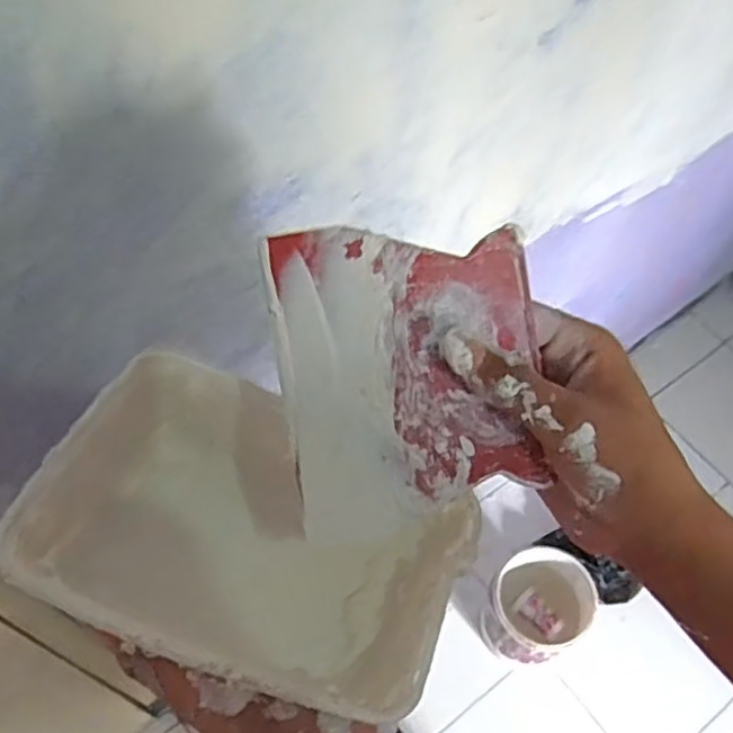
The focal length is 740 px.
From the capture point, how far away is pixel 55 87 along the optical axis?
0.38 m

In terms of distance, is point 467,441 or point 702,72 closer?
point 467,441

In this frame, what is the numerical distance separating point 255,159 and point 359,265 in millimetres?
249

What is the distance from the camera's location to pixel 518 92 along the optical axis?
0.66 metres

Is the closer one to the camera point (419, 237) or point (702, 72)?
point (419, 237)

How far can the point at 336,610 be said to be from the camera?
0.34 meters

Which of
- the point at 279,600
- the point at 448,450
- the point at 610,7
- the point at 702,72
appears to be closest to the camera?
the point at 448,450

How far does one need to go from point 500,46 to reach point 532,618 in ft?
3.50

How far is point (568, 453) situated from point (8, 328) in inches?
14.49

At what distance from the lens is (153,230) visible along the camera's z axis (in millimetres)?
497

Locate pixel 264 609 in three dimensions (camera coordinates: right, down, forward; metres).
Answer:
(-0.047, 0.112, 0.337)

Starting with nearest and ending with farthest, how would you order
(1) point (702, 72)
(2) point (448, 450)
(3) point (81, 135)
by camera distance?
(2) point (448, 450) → (3) point (81, 135) → (1) point (702, 72)

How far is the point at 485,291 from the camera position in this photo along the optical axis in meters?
0.30

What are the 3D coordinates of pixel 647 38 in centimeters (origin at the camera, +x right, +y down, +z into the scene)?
(27.9, -32.3, 73.3)

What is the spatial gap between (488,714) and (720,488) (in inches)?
29.90

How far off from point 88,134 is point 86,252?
8.5 cm

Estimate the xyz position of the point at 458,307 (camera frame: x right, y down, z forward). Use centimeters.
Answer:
(3.7, -2.3, 29.6)

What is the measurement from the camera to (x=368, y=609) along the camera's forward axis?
0.34m

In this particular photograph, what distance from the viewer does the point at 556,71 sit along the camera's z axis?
2.194 ft

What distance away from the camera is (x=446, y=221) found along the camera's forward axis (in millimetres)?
736

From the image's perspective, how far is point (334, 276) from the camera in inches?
11.53

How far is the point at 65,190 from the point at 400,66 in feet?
0.82

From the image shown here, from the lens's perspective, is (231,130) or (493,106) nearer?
(231,130)
